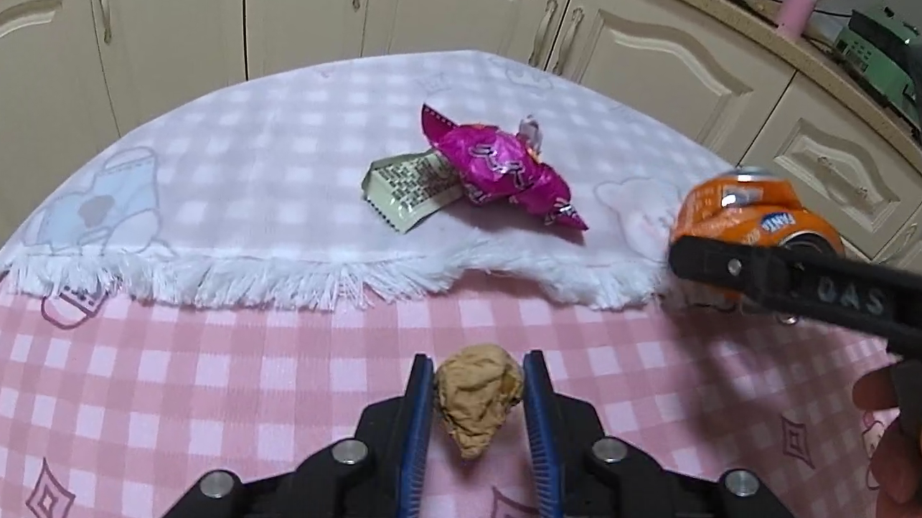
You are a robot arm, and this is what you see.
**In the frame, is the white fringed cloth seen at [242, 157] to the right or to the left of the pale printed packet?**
Left.

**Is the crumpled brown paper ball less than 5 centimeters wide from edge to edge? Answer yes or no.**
Yes.

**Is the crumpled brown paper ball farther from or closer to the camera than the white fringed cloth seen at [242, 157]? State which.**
Closer.

